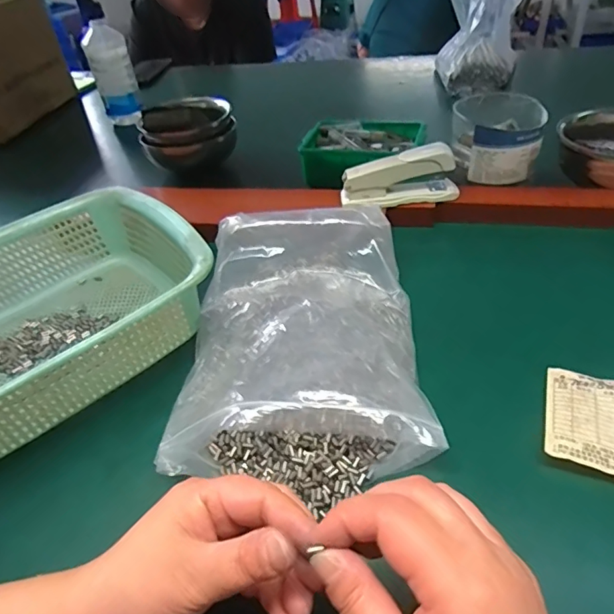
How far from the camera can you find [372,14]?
82.06 inches

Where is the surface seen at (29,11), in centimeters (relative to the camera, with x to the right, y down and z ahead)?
(-50.6, -53.9, 89.6)

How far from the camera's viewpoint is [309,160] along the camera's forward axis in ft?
2.035

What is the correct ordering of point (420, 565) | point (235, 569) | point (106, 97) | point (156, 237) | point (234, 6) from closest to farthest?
point (420, 565)
point (235, 569)
point (156, 237)
point (106, 97)
point (234, 6)

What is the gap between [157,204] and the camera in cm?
46.7

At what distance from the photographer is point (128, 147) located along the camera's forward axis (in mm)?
979

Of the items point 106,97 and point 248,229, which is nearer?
point 248,229

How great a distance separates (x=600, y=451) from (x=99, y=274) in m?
0.471

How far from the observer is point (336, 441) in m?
0.334

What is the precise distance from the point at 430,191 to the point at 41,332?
422mm

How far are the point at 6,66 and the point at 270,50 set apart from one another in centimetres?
96.0

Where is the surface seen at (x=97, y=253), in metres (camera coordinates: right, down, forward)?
(-0.223, -0.057, 0.521)

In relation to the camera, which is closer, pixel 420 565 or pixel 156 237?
pixel 420 565

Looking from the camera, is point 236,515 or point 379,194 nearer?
point 236,515

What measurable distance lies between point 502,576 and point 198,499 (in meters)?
0.138

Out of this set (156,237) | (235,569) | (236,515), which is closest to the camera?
(235,569)

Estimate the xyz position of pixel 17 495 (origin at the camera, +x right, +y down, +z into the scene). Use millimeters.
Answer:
(-202, 132, 344)

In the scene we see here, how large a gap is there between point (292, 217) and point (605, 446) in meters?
0.299

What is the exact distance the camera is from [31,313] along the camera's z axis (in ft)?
1.599

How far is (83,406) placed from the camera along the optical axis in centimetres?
37.6

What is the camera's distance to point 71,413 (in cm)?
37.3

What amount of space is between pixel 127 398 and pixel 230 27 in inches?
56.63

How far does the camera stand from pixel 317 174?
63.1cm
